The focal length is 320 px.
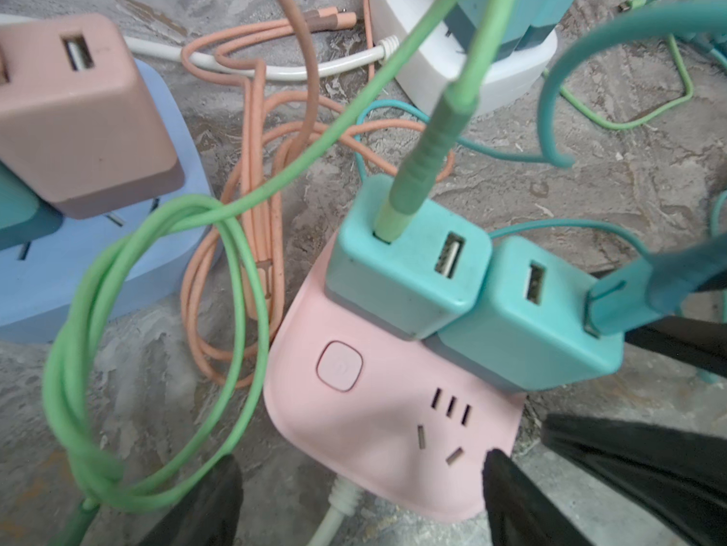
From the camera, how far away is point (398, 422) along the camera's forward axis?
11.6 cm

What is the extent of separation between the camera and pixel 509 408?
12.4cm

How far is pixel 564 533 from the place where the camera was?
63 mm

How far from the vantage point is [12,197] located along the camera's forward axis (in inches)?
3.70

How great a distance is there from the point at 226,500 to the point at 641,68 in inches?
14.56

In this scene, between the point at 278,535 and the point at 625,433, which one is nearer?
the point at 625,433

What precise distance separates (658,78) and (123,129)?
0.359 metres

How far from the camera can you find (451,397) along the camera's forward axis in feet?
0.405

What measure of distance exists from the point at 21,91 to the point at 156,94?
6.7 cm

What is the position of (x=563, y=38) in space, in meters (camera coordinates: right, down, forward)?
(0.152, -0.166, 0.253)

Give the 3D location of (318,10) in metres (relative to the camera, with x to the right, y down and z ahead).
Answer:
(-0.028, -0.148, 0.202)

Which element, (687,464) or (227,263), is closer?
(687,464)

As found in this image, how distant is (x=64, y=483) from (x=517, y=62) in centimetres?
27.8

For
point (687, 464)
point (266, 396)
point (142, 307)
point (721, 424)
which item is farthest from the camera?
point (721, 424)

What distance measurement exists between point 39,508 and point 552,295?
0.602 feet

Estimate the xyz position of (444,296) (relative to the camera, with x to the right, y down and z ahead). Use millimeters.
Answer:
(21, 6, 83)

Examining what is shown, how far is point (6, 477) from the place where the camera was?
0.373ft

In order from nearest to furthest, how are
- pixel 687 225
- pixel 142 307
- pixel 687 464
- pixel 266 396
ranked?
1. pixel 687 464
2. pixel 266 396
3. pixel 142 307
4. pixel 687 225

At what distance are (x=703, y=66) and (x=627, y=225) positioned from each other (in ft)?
0.617

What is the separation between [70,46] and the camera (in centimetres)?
8.6

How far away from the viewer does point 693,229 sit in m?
0.217

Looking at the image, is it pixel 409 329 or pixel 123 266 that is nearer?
pixel 123 266

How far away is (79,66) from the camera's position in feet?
0.277
